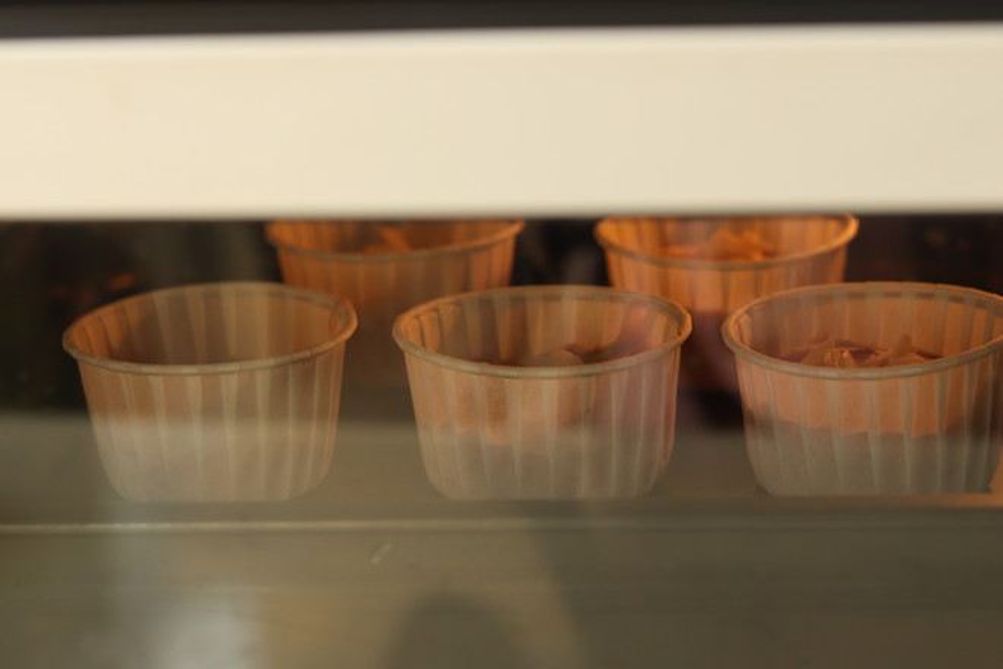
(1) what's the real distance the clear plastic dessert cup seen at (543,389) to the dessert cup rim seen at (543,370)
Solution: 0.5 centimetres.
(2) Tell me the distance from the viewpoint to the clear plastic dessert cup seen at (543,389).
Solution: 43.0 centimetres.
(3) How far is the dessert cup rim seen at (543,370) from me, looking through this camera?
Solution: 42.7 centimetres.
